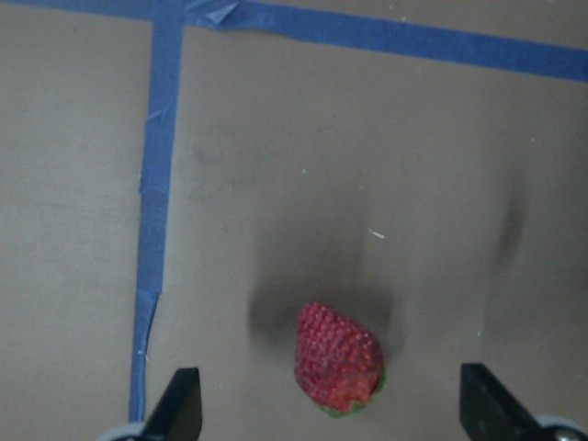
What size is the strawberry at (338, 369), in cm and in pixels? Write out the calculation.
Actual size ≈ 3.3 cm
Opposite edges: (337, 415), (341, 316)
Size in the image = sqrt((341 - 337)^2 + (415 - 316)^2) = 99 px
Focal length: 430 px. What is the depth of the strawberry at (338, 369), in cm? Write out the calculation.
Depth = focal length * actual size / size in the image = 430 * 3.3 / 99 = 14.3 cm
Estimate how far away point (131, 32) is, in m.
0.142
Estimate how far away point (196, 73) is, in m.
0.145
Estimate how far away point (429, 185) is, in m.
0.153
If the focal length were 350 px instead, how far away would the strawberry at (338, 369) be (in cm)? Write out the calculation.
Depth = focal length * actual size / size in the image = 350 * 3.3 / 99 = 11.7 cm
